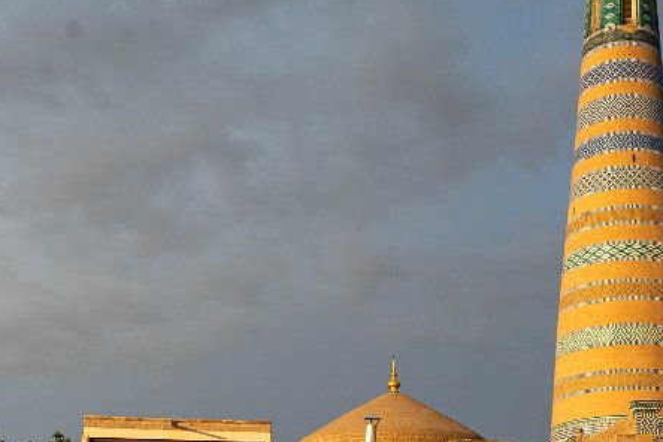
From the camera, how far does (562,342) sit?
110 feet

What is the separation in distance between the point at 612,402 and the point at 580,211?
420 cm

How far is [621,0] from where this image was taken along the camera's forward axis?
34.7 metres

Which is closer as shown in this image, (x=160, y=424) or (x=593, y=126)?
(x=160, y=424)

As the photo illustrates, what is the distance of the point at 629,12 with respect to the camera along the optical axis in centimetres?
3466

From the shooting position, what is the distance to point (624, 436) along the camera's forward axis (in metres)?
28.9

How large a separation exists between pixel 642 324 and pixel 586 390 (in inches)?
67.3

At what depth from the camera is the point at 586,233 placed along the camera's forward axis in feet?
110

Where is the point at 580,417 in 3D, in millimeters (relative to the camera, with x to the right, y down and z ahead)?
(4878, 3853, 32360)

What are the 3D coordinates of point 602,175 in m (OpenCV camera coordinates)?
(5.55, -0.93, 33.73)

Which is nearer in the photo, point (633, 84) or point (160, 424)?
point (160, 424)

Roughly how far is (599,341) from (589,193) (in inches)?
126

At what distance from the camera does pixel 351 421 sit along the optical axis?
104ft

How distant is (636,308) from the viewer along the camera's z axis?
32548 millimetres

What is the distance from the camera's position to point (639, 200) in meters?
33.3

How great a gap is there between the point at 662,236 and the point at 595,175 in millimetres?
1905

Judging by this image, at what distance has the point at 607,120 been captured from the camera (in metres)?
34.0

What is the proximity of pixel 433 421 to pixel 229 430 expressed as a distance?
6.64m

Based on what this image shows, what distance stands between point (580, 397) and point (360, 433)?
4.67 m

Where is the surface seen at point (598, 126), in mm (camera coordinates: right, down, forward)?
(5527, -1966, 34157)

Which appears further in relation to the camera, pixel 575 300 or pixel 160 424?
pixel 575 300
